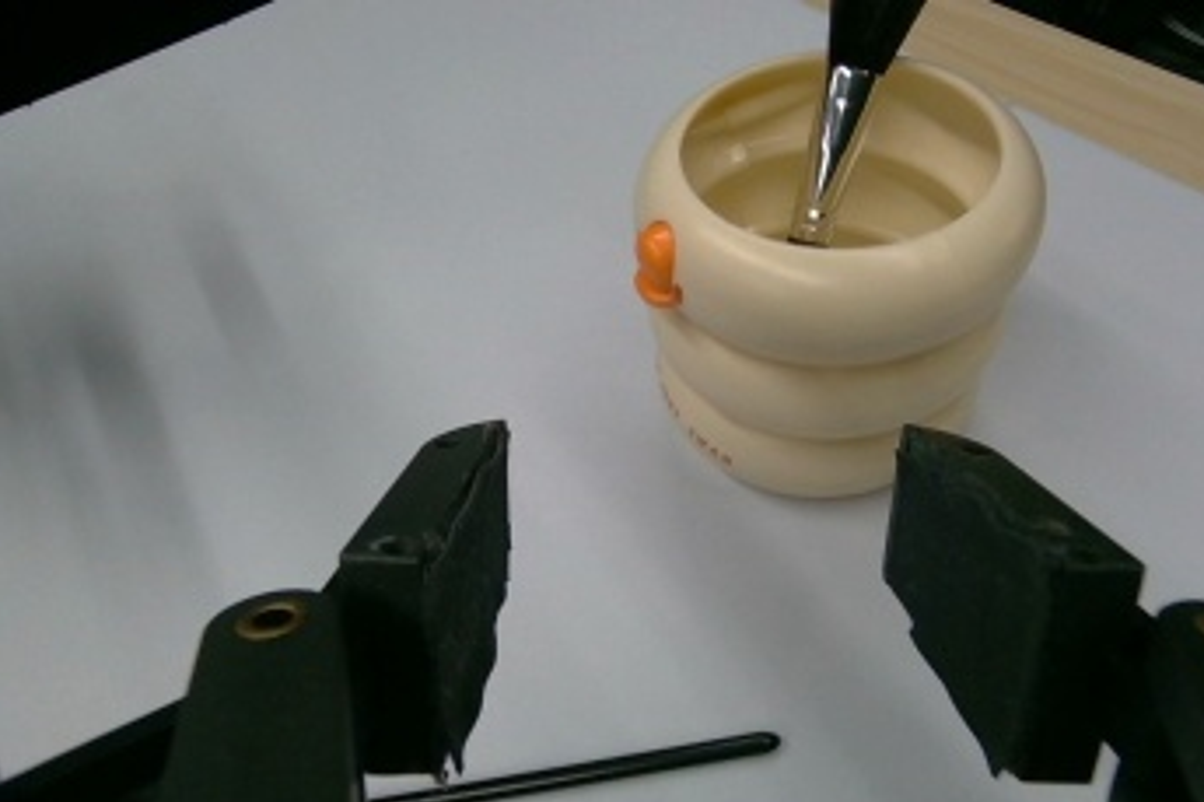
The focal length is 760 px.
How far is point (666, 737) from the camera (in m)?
0.208
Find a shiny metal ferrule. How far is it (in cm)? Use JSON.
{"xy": [841, 124], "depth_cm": 20.4}
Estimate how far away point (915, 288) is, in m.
0.169
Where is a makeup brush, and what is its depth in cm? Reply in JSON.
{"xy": [866, 43], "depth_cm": 19.4}
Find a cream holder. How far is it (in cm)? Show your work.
Position in the image: (824, 341)
Edge pixels: (638, 276), (1020, 276)
Size in the image = 1020 - 638 = 382 px
Actual size ≈ 9.0 cm
Distance = focal length * actual size / size in the image = 760 * 9.0 / 382 = 17.9 cm
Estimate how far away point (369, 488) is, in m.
0.270
